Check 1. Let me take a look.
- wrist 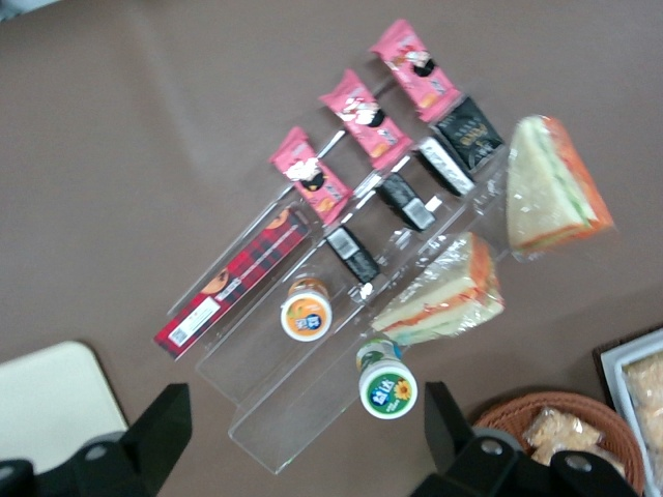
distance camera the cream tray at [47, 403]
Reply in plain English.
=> Around 61.8 centimeters.
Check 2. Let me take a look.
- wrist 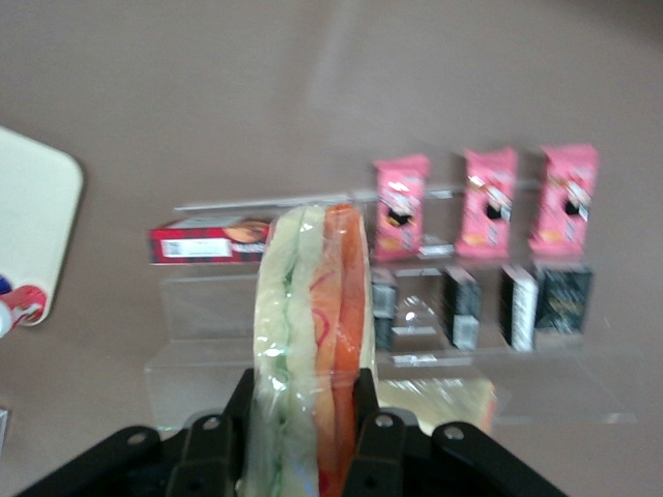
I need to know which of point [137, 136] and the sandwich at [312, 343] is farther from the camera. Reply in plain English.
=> Point [137, 136], by depth.
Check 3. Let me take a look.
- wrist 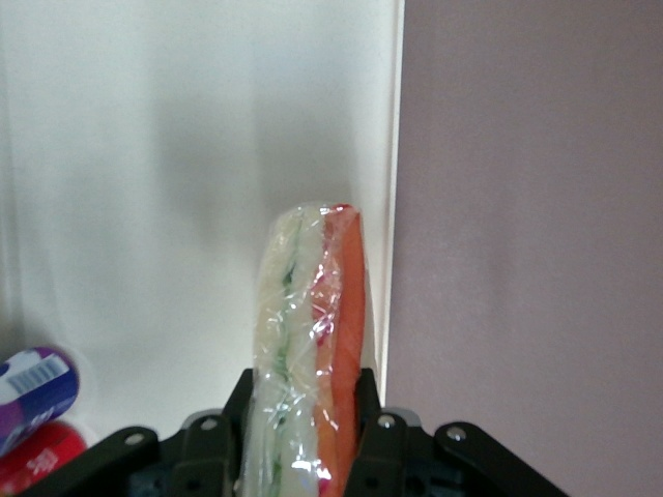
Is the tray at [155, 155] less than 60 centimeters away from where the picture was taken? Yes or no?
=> yes
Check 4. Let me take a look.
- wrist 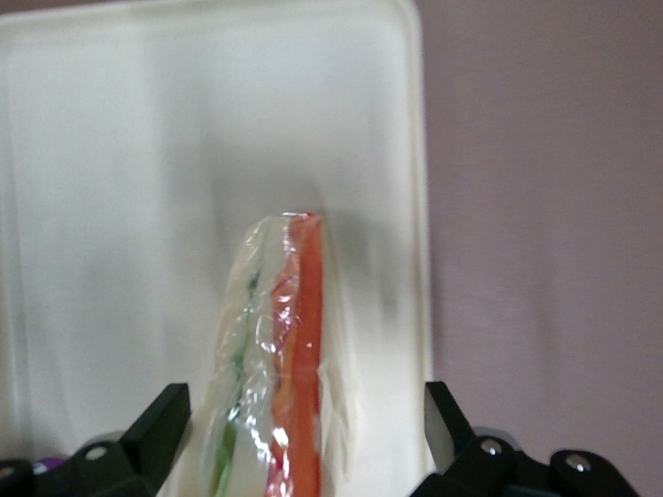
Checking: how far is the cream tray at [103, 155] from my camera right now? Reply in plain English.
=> Looks like 23.7 centimeters.
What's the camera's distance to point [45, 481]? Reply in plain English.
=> Roughly 9.4 centimeters from the viewpoint.
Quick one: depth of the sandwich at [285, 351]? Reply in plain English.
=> It's roughly 14.4 centimeters from the lens.
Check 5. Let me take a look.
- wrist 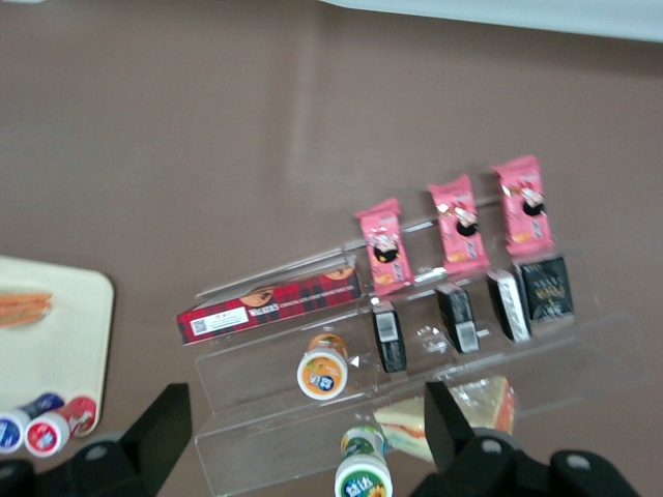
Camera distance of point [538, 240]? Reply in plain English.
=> 51.8 centimeters, roughly.
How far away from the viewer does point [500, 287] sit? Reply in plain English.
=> I'd estimate 44.6 centimeters.
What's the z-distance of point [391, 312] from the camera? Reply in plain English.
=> About 45.5 centimeters.
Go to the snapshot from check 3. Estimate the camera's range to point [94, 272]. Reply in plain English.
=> 26.4 centimeters from the camera.
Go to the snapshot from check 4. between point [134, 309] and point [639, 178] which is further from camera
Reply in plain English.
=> Point [134, 309].
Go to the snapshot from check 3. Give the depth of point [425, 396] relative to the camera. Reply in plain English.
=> Maybe 26.1 centimeters.
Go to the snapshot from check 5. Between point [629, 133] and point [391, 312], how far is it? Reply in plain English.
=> approx 44.3 centimeters
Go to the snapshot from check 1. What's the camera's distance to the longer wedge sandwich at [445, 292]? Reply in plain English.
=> About 36.6 centimeters.
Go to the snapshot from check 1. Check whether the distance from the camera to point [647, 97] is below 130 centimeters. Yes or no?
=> yes
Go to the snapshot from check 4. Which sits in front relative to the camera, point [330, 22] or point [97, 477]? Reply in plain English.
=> Point [97, 477], I think.
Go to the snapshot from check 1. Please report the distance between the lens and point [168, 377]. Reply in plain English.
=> Maybe 61.9 centimeters.
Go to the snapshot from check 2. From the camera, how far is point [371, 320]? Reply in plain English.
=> The camera is 15.8 centimeters from point [371, 320].
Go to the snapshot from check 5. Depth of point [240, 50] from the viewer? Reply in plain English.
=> About 60.1 centimeters.
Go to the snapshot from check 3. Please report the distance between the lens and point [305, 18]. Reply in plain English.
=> Looks like 23.6 centimeters.
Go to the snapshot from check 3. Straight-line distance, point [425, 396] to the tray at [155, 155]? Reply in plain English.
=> Approximately 23.3 centimeters.
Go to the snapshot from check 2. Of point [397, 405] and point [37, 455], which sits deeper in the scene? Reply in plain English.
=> Point [37, 455] sits farther back.
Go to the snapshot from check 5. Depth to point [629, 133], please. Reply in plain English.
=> Close to 56.5 centimeters.
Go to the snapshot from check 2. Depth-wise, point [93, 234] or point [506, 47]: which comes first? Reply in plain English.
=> Point [506, 47] is closer.
